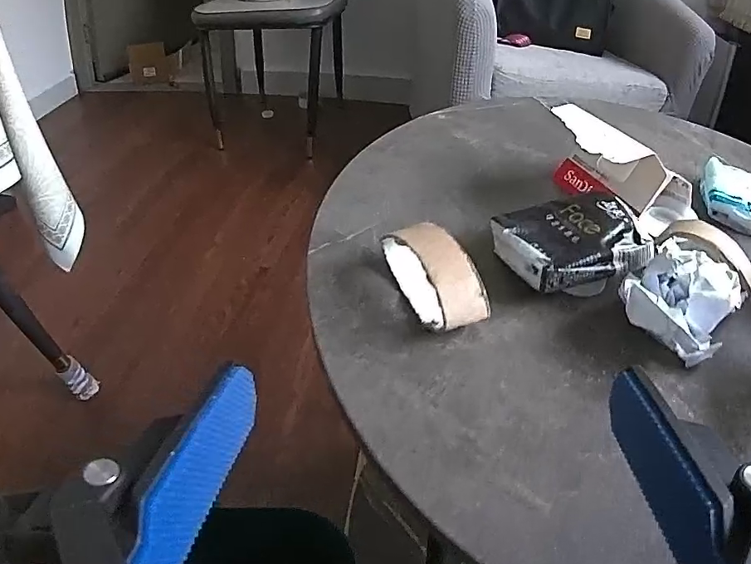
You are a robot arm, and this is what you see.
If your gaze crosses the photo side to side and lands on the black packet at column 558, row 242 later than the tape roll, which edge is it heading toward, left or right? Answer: right
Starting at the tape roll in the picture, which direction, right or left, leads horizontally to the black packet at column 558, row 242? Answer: right
